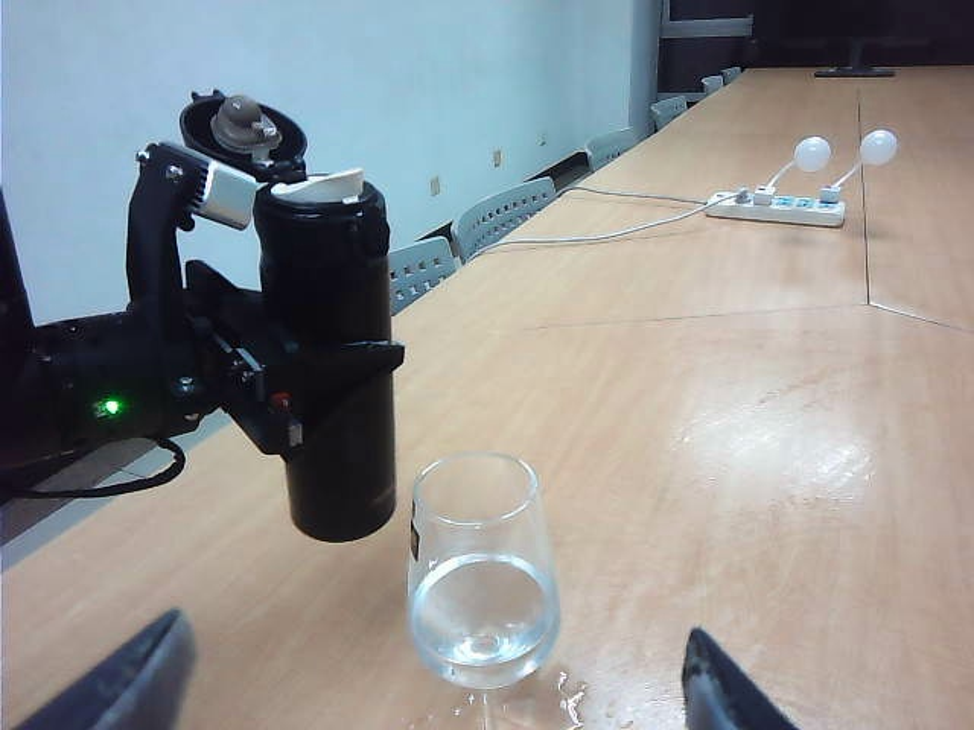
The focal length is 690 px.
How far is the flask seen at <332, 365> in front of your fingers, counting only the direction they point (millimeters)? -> 234mm
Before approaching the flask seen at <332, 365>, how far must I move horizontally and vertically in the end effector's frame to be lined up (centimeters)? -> 7.9cm left, 10.2cm down
